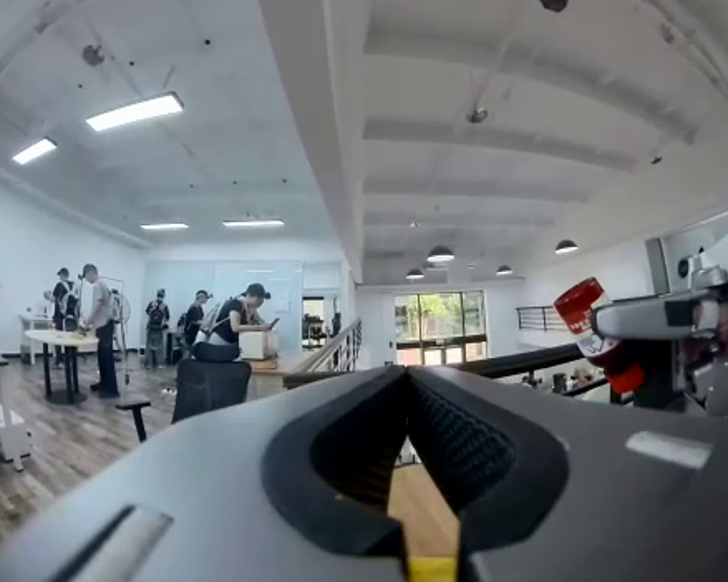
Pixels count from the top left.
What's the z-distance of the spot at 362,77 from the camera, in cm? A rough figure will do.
That's 225 centimeters.
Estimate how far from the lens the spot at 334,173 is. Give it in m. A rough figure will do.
Close to 1.60 meters.
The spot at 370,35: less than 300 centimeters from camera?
Yes.
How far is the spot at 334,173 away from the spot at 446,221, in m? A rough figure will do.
My estimate is 4.87 meters.
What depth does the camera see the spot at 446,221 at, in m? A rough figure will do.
I'd say 5.80 meters.
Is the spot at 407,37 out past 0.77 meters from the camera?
Yes.
